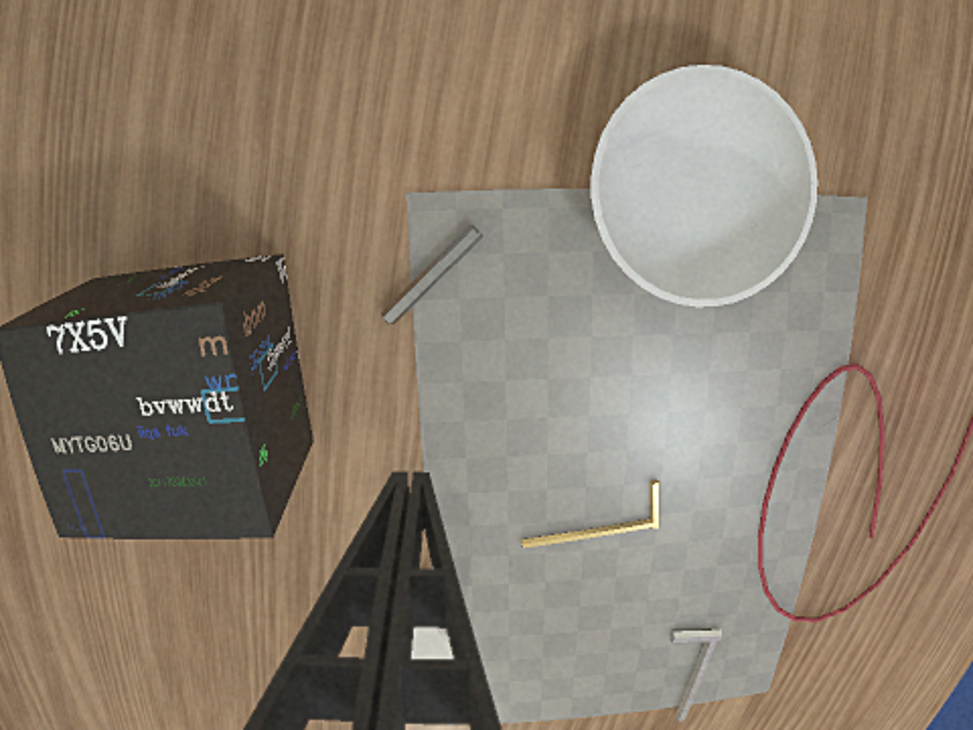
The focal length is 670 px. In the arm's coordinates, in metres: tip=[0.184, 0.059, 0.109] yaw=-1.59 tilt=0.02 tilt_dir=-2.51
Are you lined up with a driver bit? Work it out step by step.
Driver bit: pixel (432, 274)
Where the gripper would land: (438, 278)
Offset right in the picture ≈ -0.002 m
Offset up in the picture ≈ 0.002 m
Picture right, in the arm's axes = (cos(yaw), sin(yaw)) = (cos(-1.59), sin(-1.59)) = (-0.019, -1.000)
Picture up, in the arm's axes = (-sin(yaw), cos(yaw)) = (1.000, -0.019)
Move = offset right * picture right + offset up * picture up = -0.002 * (-0.019, -1.000) + 0.002 * (1.000, -0.019) = (0.002, 0.002) m
Target = tip + move = (0.184, 0.059) + (0.002, 0.002) = (0.186, 0.061) m
Length of the move = sqrt(0.002^2 + 0.002^2) = 0.003 m
Lined up (within 0.02 m)? 0.003 < 0.02, so yes
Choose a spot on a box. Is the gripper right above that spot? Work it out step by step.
Box: pixel (163, 402)
Where the gripper would land: (438, 278)
Offset right in the picture ≈ -0.093 m
Offset up in the picture ≈ -0.024 m
Picture right, in the arm's axes = (cos(yaw), sin(yaw)) = (cos(-1.59), sin(-1.59)) = (-0.019, -1.000)
Picture up, in the arm's axes = (-sin(yaw), cos(yaw)) = (1.000, -0.019)
Move = offset right * picture right + offset up * picture up = -0.093 * (-0.019, -1.000) + (-0.024) * (1.000, -0.019) = (-0.022, 0.093) m
Target = tip + move = (0.184, 0.059) + (-0.022, 0.093) = (0.162, 0.152) m
Length of the move = sqrt((-0.022)^2 + 0.093^2) = 0.096 m
Lined up (within 0.02 m)? 0.096 >= 0.02, so no
